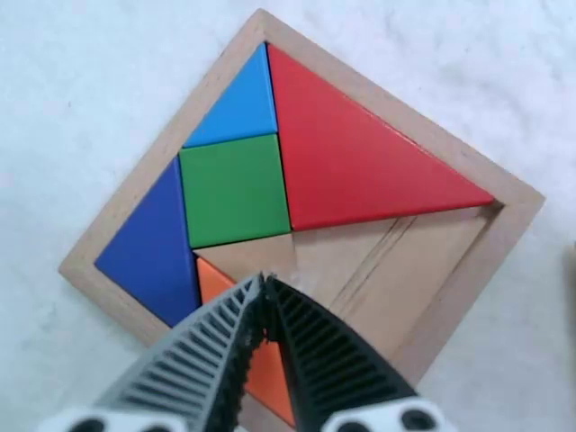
what depth is the large red triangle near <360, 154> at
[millimetres] Reply in plain English.
=> Measured from the camera, the large red triangle near <360, 154> is 140 millimeters away.
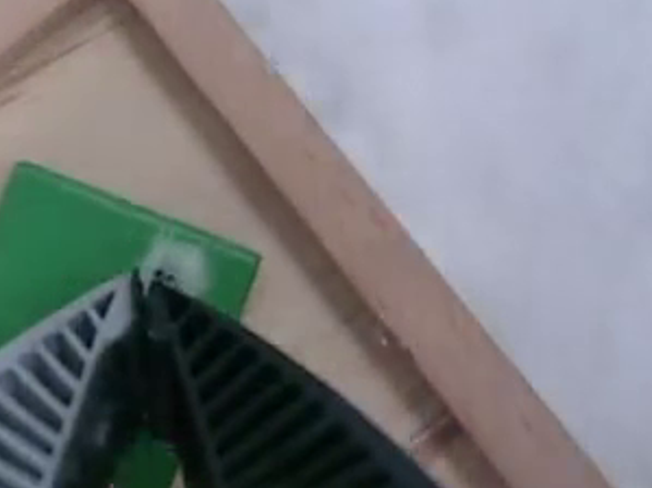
what depth is the square wooden tray near <376, 245> at
[millimetres] Reply in plain English.
=> Measured from the camera, the square wooden tray near <376, 245> is 133 millimeters away.
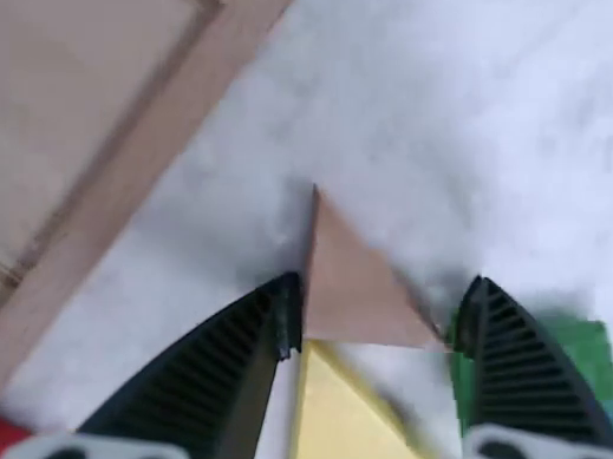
what depth is the pale tan triangle near <353, 288> at
[millimetres] Reply in plain English.
=> Measured from the camera, the pale tan triangle near <353, 288> is 116 millimeters away.
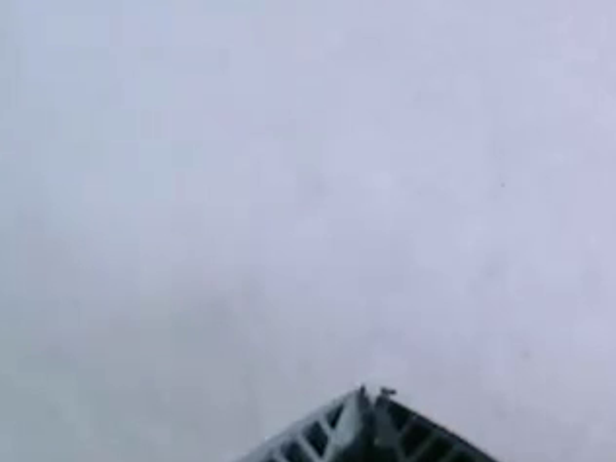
what depth is the worktop near <383, 90> at
[millimetres] Reply in plain English.
=> Measured from the camera, the worktop near <383, 90> is 180 millimeters away.
